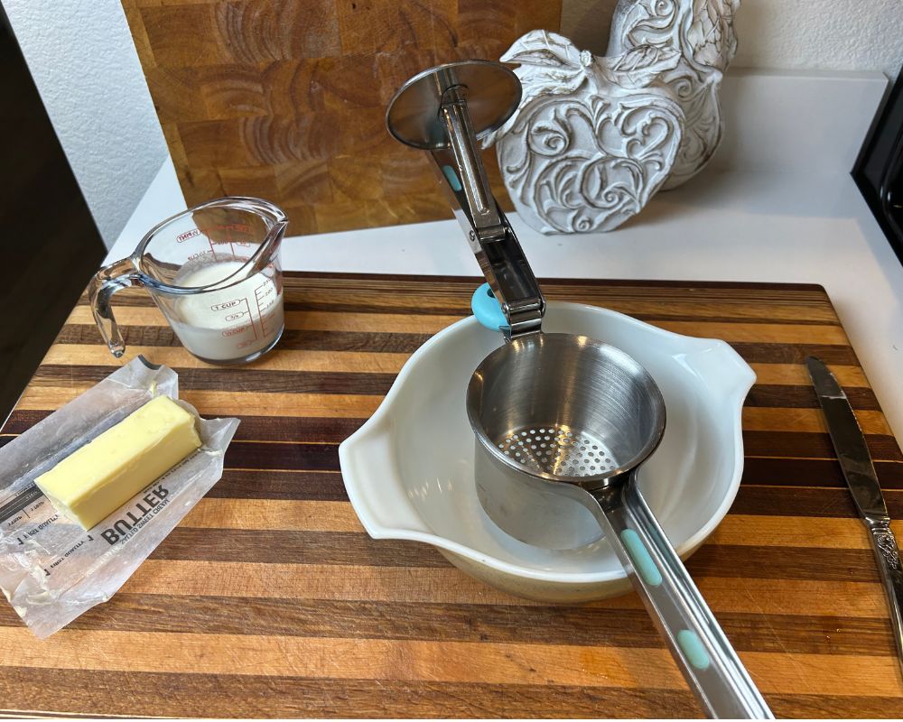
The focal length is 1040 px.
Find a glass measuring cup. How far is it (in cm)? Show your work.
Pixel: (206, 280)
Edges: (92, 307), (278, 262)
Apparent size = √((278 - 92)² + (307 - 262)²) = 191 px
Actual size ≈ 12.8 cm
Distance from the camera = focal length · actual size / apparent size = 1040 · 12.8 / 191 = 69.7 cm
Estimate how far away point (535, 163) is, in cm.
76.1
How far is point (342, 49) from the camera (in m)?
0.717
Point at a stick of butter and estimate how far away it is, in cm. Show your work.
Pixel: (121, 461)
Edges: (54, 504), (193, 416)
Apparent size = √((193 - 54)² + (504 - 416)²) = 165 px
Actual size ≈ 9.7 cm
Distance from the camera = focal length · actual size / apparent size = 1040 · 9.7 / 165 = 61.1 cm
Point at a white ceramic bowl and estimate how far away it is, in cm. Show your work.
Pixel: (440, 454)
Edges: (346, 483), (740, 429)
Apparent size = √((740 - 346)² + (483 - 429)²) = 398 px
Actual size ≈ 23.7 cm
Distance from the camera = focal length · actual size / apparent size = 1040 · 23.7 / 398 = 61.9 cm
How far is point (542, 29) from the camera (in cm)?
73.5
